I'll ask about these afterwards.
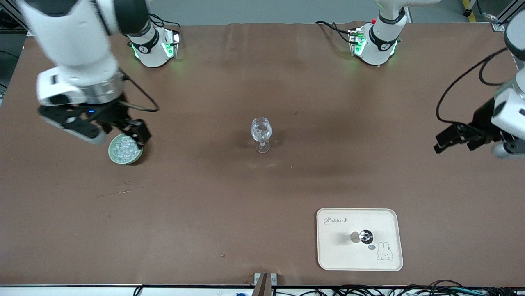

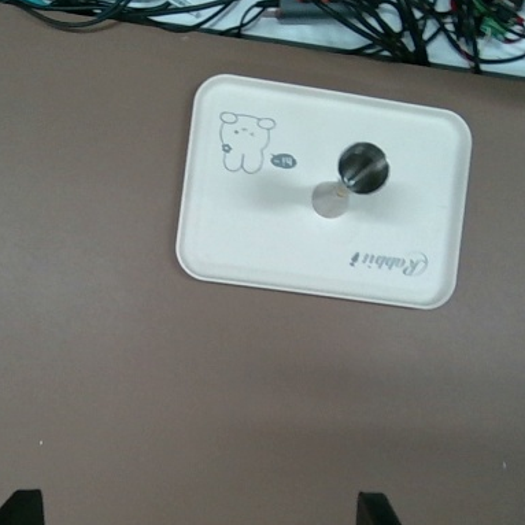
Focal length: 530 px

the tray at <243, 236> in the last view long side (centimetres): 31
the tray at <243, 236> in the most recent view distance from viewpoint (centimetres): 57
